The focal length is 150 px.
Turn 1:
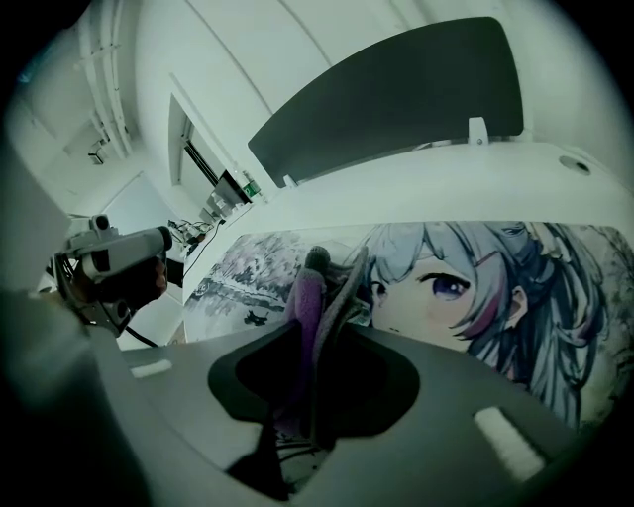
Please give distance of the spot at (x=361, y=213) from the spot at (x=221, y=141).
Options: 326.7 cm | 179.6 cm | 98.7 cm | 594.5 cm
98.7 cm
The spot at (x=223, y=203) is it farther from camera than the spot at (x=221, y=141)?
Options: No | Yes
Yes
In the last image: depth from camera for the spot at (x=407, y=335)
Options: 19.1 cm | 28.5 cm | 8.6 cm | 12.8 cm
8.6 cm
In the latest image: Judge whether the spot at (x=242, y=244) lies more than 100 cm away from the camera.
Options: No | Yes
No
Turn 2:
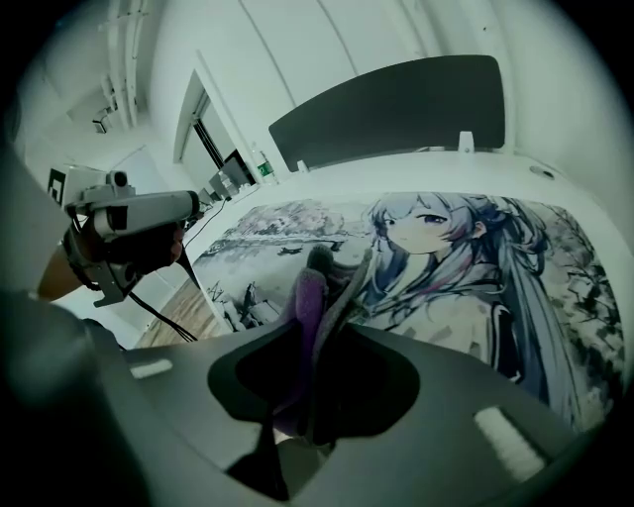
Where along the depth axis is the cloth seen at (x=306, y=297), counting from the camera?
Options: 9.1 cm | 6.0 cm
9.1 cm
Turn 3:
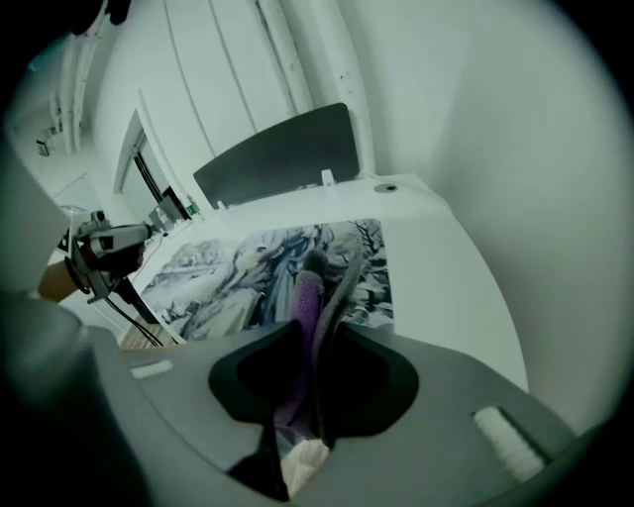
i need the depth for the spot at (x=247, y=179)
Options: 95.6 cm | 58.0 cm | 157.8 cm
58.0 cm
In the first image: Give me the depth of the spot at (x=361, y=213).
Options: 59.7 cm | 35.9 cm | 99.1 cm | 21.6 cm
21.6 cm
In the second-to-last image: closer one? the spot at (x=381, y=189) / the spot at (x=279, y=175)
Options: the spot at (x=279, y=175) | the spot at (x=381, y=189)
the spot at (x=381, y=189)
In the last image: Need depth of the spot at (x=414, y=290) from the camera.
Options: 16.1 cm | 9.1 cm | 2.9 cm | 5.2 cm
16.1 cm
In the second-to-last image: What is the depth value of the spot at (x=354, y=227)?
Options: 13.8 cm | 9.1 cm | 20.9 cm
20.9 cm
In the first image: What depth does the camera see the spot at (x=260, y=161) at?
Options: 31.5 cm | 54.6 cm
54.6 cm
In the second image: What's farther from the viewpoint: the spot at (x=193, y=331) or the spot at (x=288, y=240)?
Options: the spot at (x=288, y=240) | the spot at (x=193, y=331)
the spot at (x=193, y=331)
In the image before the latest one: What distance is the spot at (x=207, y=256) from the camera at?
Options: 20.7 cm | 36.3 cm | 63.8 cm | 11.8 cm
36.3 cm
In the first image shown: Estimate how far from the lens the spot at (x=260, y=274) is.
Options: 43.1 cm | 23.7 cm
23.7 cm
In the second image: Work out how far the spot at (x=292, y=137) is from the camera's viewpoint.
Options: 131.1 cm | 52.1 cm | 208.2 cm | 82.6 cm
52.1 cm
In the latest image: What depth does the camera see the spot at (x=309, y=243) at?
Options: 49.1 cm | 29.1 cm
29.1 cm
